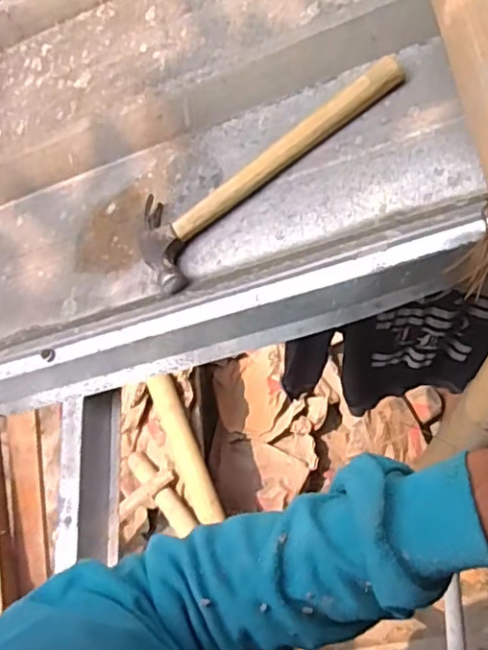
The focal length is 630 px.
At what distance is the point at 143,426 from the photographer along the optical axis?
2.44m

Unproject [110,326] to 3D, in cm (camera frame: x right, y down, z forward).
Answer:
(-12.3, 0.3, 61.1)

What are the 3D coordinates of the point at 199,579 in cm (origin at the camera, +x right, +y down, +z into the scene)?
(-2.2, 13.4, 32.9)

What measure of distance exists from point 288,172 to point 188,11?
11.14 inches

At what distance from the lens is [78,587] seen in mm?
343

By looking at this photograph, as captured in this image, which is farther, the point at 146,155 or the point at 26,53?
the point at 26,53

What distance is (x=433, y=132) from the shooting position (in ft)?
1.75

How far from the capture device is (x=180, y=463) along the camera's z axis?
2193mm

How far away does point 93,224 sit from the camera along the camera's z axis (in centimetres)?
69.9

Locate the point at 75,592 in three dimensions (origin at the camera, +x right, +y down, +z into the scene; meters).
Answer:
(-0.088, 0.142, 0.340)

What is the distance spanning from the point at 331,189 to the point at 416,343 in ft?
1.80

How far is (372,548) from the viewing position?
28.5 centimetres

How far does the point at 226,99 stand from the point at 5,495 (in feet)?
5.74

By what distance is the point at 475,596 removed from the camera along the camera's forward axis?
2256 millimetres

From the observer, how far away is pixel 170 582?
0.33 m

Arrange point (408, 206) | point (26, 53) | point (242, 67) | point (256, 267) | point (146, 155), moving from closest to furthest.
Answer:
point (408, 206), point (256, 267), point (242, 67), point (146, 155), point (26, 53)

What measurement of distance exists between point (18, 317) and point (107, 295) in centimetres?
10.7

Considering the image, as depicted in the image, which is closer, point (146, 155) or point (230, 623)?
point (230, 623)

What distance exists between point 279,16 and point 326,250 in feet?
0.99

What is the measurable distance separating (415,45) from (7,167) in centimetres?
47.4

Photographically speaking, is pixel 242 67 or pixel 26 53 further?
pixel 26 53

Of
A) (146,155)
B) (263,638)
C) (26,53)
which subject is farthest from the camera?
(26,53)

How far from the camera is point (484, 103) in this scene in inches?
15.16
